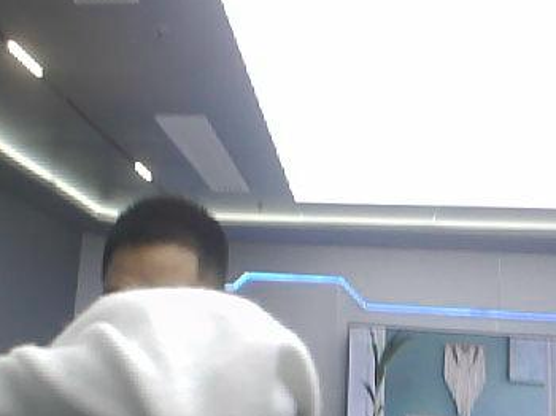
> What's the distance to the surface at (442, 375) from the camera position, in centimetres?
About 562.4 centimetres.
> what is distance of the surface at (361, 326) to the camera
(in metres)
About 5.966 metres.
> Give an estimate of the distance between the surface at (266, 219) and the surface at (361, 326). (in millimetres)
About 1078 millimetres.
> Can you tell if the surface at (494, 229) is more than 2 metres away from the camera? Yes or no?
Yes.
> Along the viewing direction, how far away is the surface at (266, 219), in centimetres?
About 611.4 centimetres.
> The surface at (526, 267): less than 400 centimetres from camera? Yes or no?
No.
